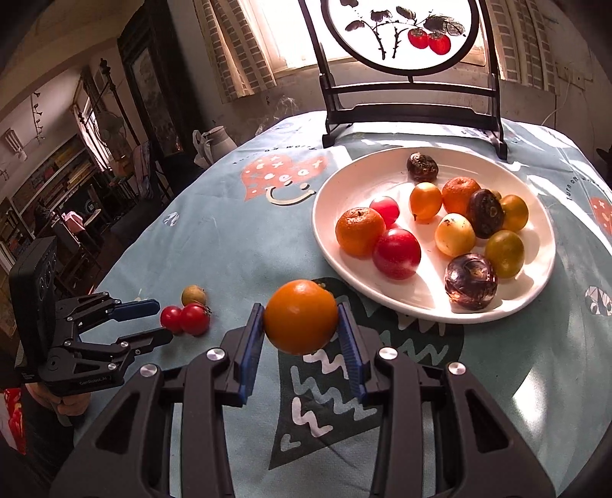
<question>Can you tell me whether the point at (188, 299) or the point at (143, 102) is closer to the camera? Tell me briefly.</question>
<answer>It's the point at (188, 299).</answer>
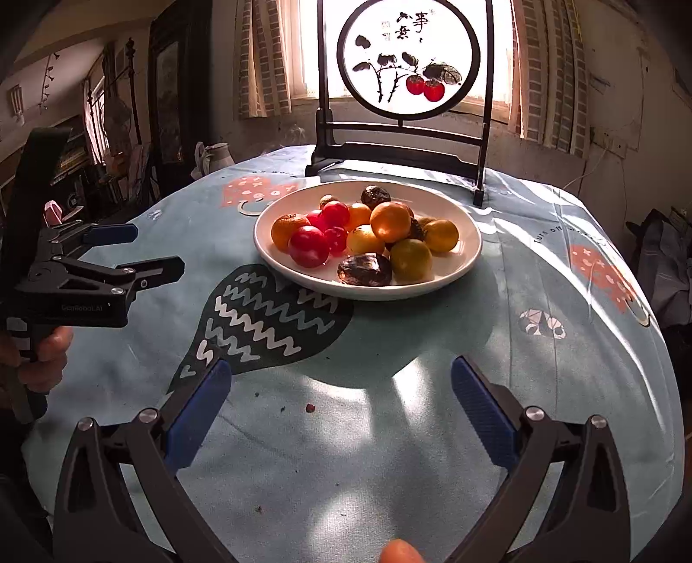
<question>Can you tell me whether the point at (169, 212) or the point at (231, 414) is closer to the camera? Tell me briefly.</question>
<answer>It's the point at (231, 414).</answer>
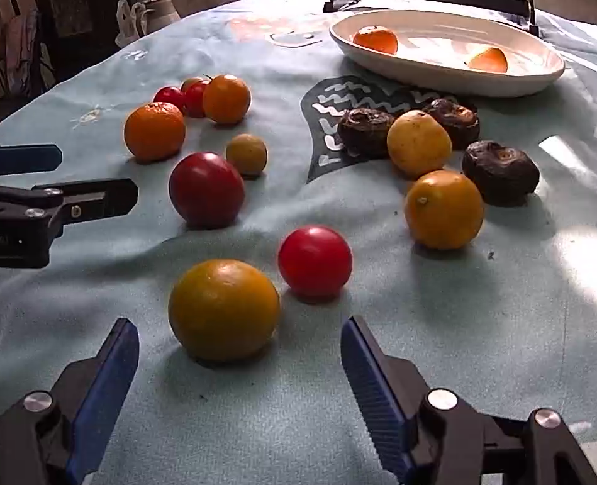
<question>Can you tell me whether the point at (41, 33) or the point at (288, 11) is closer to the camera? Tell me briefly.</question>
<answer>It's the point at (288, 11).</answer>
